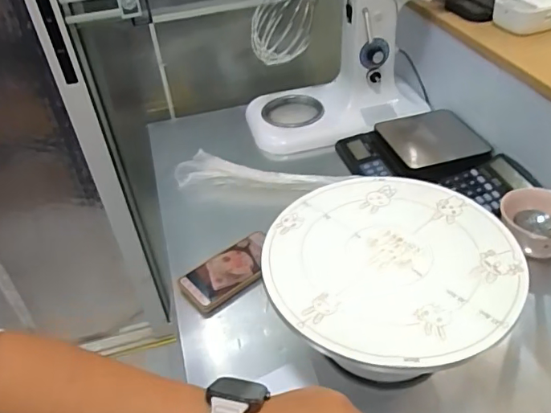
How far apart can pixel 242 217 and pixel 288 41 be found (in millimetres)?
360

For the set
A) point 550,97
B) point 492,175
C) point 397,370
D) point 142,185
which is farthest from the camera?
point 142,185

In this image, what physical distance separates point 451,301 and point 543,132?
0.44 metres

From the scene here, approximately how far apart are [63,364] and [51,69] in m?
0.94

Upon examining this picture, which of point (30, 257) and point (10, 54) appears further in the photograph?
point (30, 257)

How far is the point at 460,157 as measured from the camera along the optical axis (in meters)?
0.89

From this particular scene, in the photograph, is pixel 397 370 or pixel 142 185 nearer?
pixel 397 370

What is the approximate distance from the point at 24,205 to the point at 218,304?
1.02m

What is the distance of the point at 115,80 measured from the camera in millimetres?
1921

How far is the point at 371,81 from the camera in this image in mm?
1047

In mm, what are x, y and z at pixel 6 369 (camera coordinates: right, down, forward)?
(-187, 113, 347)

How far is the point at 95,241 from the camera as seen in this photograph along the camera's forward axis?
1.54 m

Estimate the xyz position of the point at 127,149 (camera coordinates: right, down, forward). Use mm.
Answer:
(-635, -246, 2139)

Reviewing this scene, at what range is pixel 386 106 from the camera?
1.03 m

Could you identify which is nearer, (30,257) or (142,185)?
(30,257)

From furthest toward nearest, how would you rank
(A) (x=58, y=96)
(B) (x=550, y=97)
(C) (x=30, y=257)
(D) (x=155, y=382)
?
(C) (x=30, y=257) → (A) (x=58, y=96) → (B) (x=550, y=97) → (D) (x=155, y=382)

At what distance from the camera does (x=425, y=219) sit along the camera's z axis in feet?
2.02

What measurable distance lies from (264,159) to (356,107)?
22.5 cm

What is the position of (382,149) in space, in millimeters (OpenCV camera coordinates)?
(208, -111, 969)

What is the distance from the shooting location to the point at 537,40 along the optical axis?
0.89m

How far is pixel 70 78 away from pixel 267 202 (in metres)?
0.54

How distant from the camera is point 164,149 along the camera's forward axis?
1.12m

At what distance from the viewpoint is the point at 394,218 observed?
62.1 centimetres
